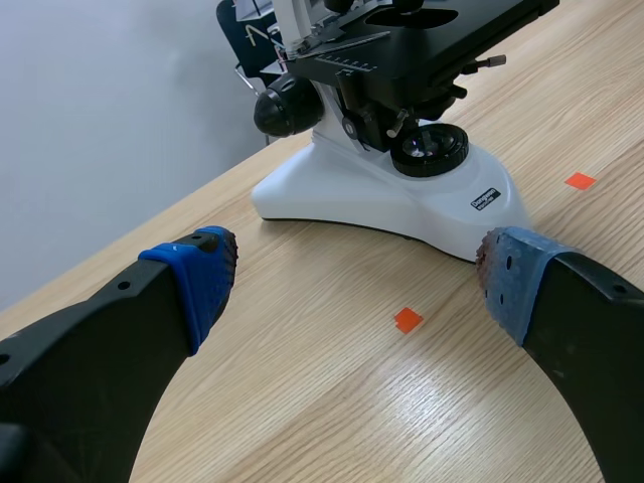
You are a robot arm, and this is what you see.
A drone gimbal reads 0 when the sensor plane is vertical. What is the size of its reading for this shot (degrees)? 41°
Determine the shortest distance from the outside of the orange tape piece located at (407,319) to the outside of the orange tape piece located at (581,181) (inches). 7.8 in
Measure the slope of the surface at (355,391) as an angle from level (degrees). 0°
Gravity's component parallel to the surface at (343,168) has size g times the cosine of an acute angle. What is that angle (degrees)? 66°
